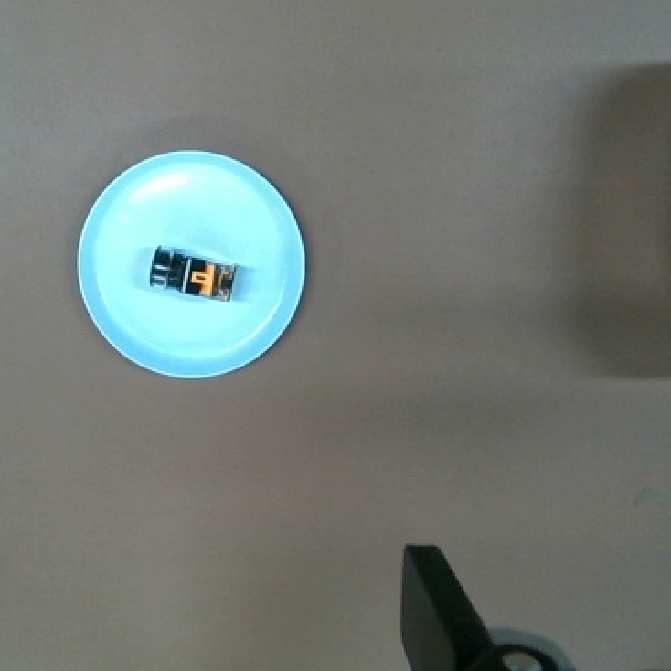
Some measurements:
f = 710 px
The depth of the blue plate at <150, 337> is 606 millimetres.
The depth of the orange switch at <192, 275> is 561 millimetres.
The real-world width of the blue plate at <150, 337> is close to 187 millimetres.
